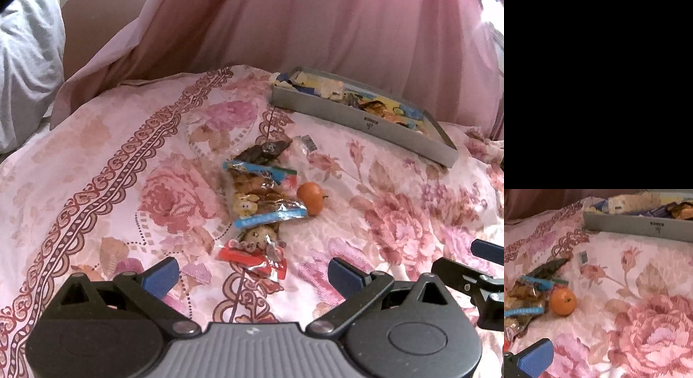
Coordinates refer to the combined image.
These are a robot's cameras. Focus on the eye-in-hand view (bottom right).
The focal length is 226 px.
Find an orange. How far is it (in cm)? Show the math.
Location: (563, 302)
Edges: (563, 288), (563, 316)
Size in pixels = 316 - 288 = 28 px
True size ≈ 3.7 cm
Distance from the camera = focal length · true size / size in pixels = 226 · 3.7 / 28 = 29.9 cm
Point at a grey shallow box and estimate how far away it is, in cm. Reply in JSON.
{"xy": [680, 230], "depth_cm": 32.3}
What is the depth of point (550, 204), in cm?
69.3
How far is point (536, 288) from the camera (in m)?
0.306
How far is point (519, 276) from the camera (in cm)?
36.2
